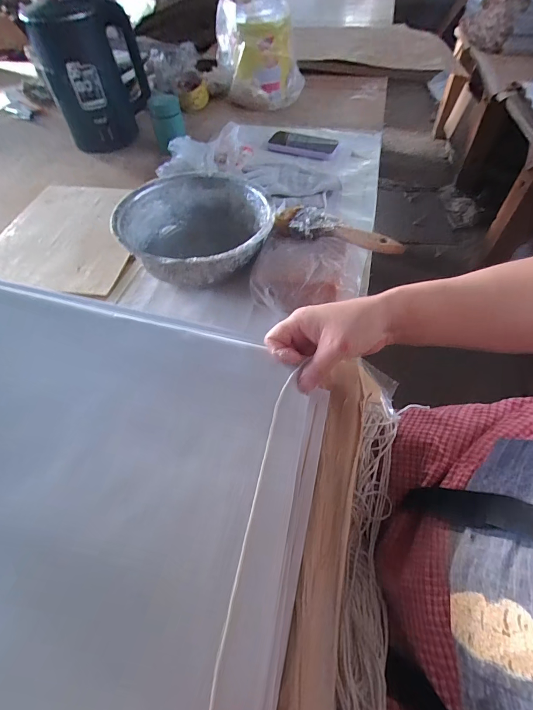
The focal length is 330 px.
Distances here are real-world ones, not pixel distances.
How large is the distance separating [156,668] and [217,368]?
0.223m

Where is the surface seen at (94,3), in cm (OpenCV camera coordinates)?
(-32.9, -67.3, 63.4)

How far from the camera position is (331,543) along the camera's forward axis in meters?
0.293

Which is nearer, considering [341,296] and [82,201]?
[341,296]

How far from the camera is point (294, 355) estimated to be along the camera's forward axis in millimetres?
310

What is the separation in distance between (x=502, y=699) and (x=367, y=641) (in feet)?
0.382

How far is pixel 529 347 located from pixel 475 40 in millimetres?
2090

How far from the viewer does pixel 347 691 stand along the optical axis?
0.934ft

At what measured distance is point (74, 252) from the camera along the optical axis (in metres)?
0.530

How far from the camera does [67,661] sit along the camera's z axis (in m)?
0.212

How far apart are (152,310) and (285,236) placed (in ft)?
0.691

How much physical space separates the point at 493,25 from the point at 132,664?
94.14 inches

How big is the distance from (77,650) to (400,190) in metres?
2.172

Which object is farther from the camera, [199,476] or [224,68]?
[224,68]

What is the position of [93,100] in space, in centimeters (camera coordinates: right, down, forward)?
(-35.7, -52.5, 68.2)

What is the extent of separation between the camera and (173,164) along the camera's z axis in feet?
2.119

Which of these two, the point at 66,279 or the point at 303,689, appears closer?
the point at 303,689

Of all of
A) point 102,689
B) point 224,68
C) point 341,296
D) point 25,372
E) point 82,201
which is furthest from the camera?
point 224,68

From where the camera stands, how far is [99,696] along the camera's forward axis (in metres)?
0.206

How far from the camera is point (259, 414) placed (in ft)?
1.012

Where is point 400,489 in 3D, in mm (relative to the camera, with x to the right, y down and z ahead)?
(153, 153, 377)

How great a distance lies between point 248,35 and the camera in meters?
0.782

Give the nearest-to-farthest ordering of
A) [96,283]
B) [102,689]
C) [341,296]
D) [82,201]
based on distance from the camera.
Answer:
[102,689] < [341,296] < [96,283] < [82,201]
